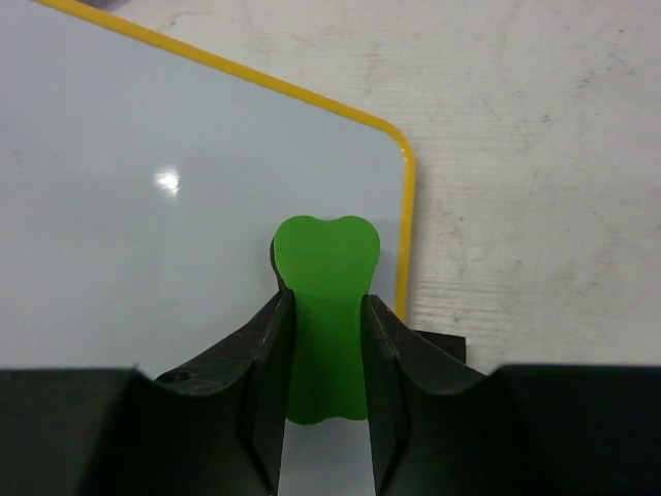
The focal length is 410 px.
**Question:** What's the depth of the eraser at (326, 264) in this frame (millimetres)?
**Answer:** 142 mm.

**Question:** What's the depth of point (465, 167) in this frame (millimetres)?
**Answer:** 209 mm.

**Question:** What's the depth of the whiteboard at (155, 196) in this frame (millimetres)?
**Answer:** 144 mm.

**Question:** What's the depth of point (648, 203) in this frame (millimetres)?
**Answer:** 180 mm.

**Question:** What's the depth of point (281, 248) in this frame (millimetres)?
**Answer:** 141 mm.

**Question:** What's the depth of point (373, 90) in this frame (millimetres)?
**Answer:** 238 mm.

